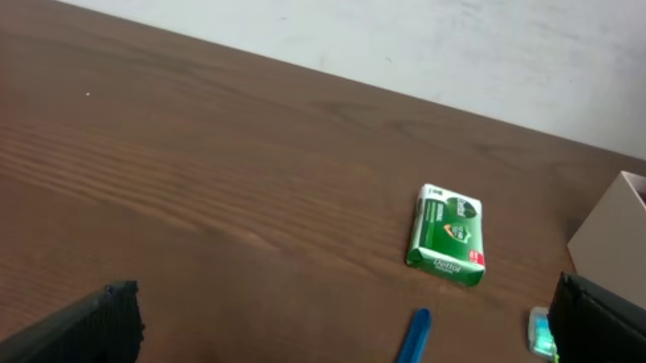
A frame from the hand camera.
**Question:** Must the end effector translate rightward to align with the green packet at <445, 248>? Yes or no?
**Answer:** Yes

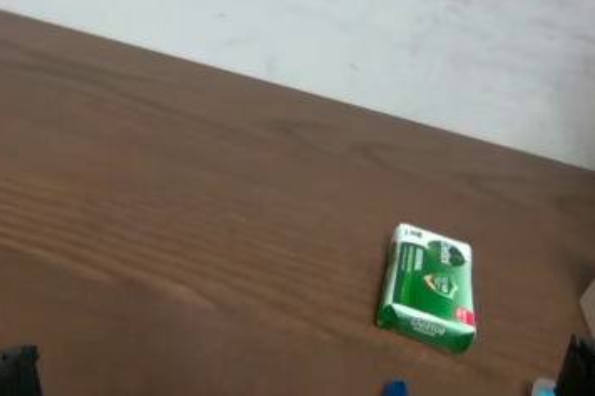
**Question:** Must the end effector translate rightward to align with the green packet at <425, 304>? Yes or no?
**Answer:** Yes

